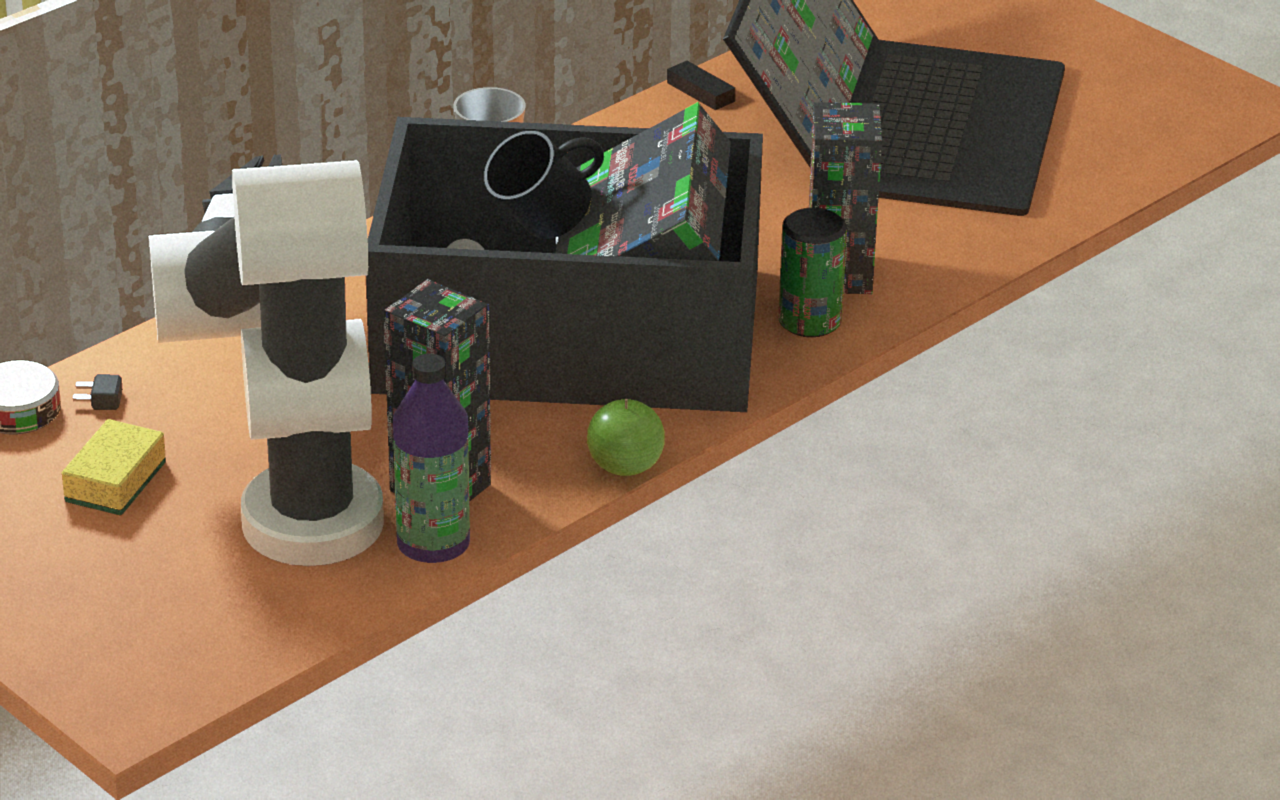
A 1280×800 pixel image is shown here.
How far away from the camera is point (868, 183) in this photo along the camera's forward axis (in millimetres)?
3610

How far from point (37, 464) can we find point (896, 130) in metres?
1.08

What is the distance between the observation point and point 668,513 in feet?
14.76

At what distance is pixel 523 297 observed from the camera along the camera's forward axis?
344.8cm

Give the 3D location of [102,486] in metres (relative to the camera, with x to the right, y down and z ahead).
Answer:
(-0.512, 0.082, 3.341)

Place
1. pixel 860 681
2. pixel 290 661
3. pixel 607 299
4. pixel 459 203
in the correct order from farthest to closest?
pixel 860 681 → pixel 459 203 → pixel 607 299 → pixel 290 661

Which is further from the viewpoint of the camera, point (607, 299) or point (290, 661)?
point (607, 299)

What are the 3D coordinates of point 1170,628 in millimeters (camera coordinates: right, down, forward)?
(653, 281, 4319)

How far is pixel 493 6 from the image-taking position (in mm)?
4302

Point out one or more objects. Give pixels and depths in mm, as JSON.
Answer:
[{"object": "bottle", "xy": [431, 467], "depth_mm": 3238}, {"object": "sponge", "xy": [114, 467], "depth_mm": 3358}]

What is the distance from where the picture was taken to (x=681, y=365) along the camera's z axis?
3482 mm

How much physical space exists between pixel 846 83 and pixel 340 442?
97.4 centimetres

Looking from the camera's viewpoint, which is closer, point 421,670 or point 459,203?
point 459,203

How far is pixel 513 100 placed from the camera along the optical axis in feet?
12.60

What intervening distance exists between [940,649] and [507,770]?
570 mm

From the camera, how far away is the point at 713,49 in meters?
4.64

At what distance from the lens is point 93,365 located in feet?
11.69

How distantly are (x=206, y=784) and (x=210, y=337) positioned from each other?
2.856 feet
